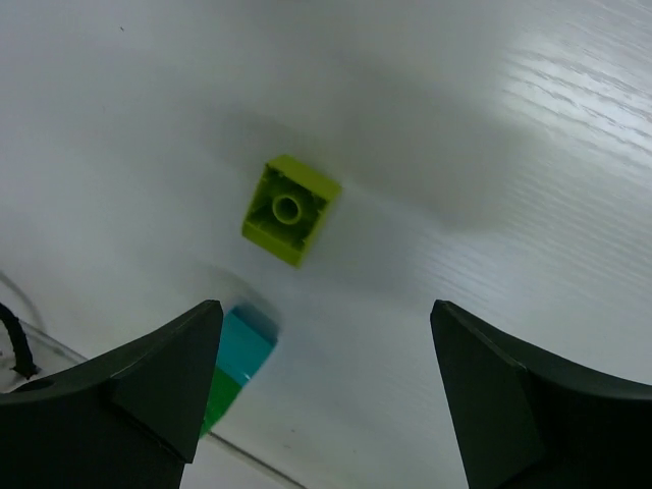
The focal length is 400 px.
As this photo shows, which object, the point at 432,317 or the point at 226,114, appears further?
the point at 226,114

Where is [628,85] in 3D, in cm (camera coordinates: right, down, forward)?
(10.2, -5.7, 13.8)

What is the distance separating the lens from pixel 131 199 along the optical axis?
0.222m

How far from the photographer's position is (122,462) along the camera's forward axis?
78 mm

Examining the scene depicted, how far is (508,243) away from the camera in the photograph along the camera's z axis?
0.172 metres

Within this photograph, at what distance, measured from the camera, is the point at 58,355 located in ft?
0.980

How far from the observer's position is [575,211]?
0.522 feet

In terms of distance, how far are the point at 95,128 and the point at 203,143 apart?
0.214 feet

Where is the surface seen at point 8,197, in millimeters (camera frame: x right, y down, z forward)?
(-205, -33, 250)

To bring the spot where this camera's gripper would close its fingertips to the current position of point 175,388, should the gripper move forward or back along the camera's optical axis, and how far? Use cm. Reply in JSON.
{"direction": "back", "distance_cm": 4.5}

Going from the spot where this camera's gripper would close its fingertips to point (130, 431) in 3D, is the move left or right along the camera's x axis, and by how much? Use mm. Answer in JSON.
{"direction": "left", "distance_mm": 39}

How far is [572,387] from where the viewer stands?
0.067 meters

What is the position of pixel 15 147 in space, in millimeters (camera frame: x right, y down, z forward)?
(-185, -60, 231)

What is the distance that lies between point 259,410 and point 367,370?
0.287 ft

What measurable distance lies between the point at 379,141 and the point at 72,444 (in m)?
0.145

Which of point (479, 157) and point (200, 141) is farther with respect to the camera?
point (200, 141)

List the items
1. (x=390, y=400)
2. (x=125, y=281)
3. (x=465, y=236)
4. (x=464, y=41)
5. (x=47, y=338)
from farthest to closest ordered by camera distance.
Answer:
(x=47, y=338), (x=125, y=281), (x=390, y=400), (x=465, y=236), (x=464, y=41)

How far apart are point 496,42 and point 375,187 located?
0.072m

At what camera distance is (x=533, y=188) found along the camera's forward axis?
0.160 m

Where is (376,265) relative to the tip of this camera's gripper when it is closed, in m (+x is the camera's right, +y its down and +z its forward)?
(0.024, -0.014, 0.046)

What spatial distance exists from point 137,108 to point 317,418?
0.203 meters

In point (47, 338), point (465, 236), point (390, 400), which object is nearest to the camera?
point (465, 236)

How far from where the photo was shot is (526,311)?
7.17 inches

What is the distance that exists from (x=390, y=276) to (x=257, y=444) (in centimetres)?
17.0

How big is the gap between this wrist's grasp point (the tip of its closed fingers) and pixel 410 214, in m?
0.061

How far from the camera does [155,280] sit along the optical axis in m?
0.242
